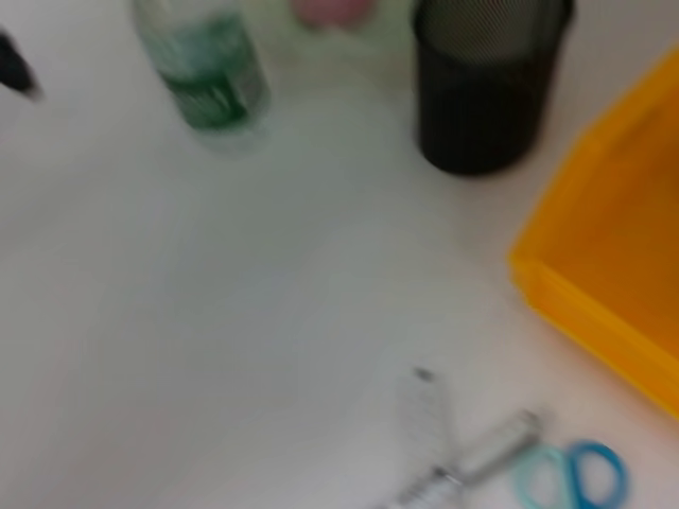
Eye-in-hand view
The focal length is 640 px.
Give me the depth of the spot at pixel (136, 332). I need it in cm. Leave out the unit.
41.3

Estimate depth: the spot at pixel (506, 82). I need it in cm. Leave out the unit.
36.0

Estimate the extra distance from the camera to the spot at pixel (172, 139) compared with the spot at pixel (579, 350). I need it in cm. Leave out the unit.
15.3

